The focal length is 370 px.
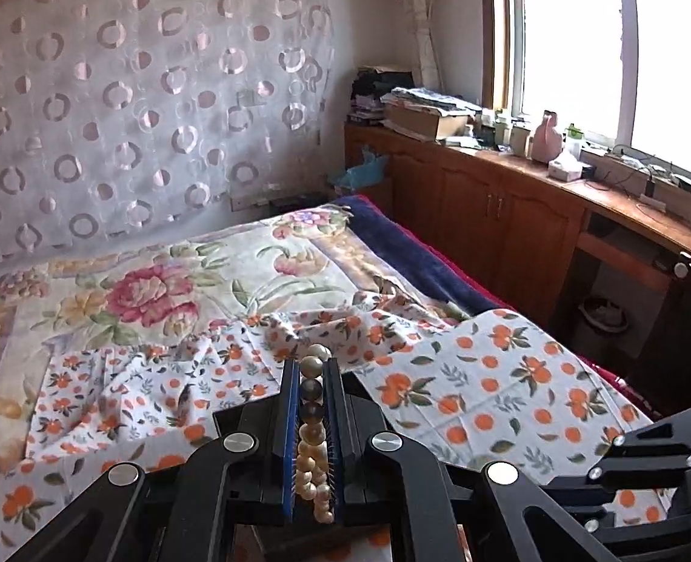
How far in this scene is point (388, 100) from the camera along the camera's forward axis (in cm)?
185.0

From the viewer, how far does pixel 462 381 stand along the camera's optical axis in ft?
1.28

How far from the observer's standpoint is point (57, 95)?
1213 millimetres

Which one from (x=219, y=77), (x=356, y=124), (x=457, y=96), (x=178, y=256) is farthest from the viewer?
(x=356, y=124)

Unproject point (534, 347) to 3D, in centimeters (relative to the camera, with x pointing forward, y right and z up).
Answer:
(43.4, 24.6, -8.6)

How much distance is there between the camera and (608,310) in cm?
139.6

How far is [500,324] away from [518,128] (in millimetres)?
1428

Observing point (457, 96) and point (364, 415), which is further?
point (457, 96)

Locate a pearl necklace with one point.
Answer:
(313, 447)

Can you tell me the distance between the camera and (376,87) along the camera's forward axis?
75.39 inches

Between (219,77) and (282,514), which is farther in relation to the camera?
(219,77)

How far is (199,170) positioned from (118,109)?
22.21 inches

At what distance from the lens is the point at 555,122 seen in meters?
1.31

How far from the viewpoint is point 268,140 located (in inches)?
76.16

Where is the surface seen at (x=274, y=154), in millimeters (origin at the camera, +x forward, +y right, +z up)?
(1991, -392, 710)

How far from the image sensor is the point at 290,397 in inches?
3.93

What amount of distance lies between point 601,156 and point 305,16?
1.67 meters

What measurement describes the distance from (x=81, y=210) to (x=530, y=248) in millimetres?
2106
